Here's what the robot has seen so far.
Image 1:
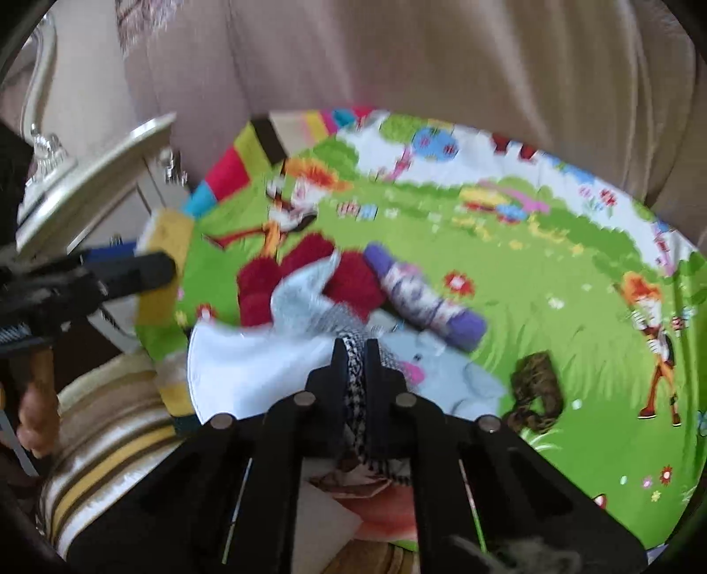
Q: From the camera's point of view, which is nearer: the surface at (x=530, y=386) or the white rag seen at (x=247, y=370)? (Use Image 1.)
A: the white rag seen at (x=247, y=370)
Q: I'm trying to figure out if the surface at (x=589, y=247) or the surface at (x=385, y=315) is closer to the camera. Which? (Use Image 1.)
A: the surface at (x=385, y=315)
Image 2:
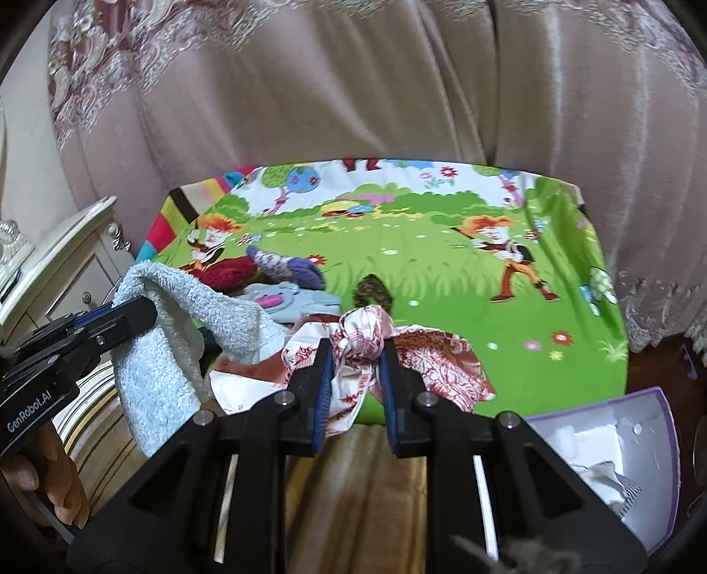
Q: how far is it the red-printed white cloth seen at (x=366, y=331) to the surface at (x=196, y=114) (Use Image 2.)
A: 30.4 in
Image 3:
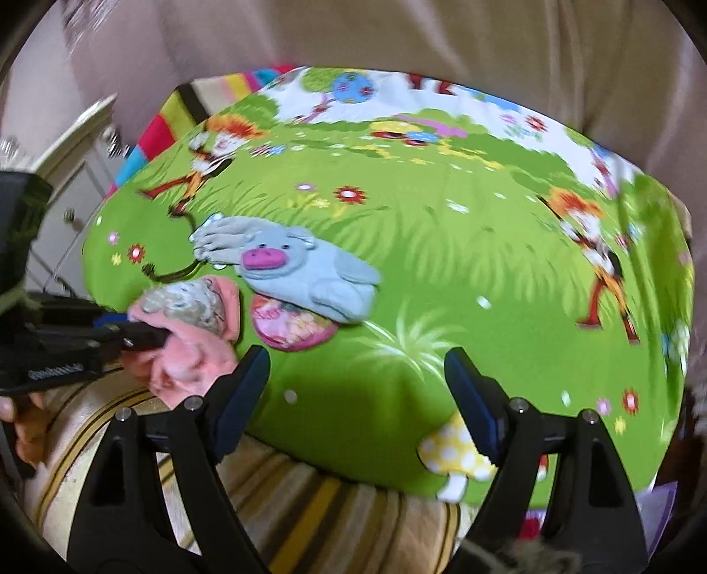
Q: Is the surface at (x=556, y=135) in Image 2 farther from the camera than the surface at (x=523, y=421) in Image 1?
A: yes
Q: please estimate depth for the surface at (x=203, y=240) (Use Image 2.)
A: 21.4 in
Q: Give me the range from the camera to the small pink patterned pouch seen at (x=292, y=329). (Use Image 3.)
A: 7.5 in
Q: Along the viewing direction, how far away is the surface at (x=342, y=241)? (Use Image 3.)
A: 10.5 in
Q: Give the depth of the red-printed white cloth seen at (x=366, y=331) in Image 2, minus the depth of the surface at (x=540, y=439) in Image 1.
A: -2.1 in
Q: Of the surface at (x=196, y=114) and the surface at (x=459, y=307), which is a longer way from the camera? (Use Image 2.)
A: the surface at (x=196, y=114)
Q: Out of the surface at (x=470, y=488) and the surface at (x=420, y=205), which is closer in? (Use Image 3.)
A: the surface at (x=470, y=488)
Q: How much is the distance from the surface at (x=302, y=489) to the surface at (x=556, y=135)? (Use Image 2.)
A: 30.3 in
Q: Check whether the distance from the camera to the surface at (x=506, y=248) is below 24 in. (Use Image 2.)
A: yes
